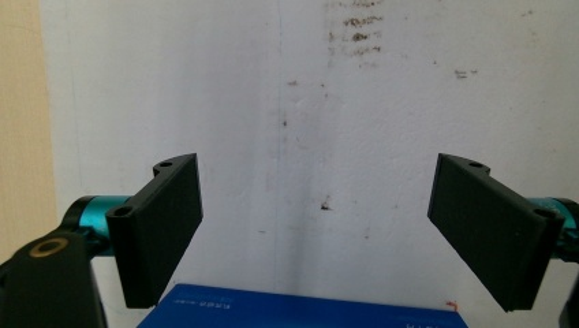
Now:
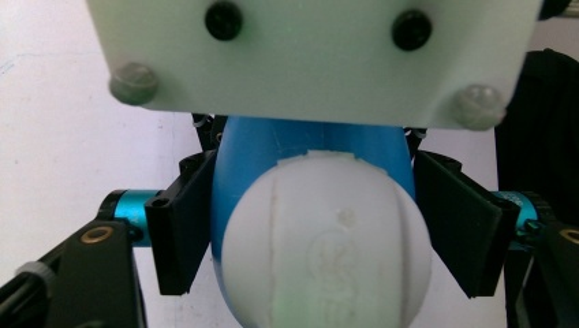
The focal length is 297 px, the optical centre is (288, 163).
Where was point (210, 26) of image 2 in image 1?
moved
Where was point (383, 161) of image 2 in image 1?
out of view
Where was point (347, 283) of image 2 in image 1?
out of view
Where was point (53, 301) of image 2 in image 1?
on the gripper
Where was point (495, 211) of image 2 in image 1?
on the gripper
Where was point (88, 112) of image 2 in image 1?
out of view
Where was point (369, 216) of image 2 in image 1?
out of view
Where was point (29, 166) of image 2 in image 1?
out of view
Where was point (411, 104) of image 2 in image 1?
out of view
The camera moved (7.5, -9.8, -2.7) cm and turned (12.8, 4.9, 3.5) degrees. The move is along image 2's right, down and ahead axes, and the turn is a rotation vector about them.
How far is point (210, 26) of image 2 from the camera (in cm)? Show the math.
Match in image 1: it moved, so can't triangulate
Estimated depth ~ 4.7 cm
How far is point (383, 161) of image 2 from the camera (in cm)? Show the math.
Match in image 1: out of view, so can't triangulate
Estimated depth ~ 8.3 cm
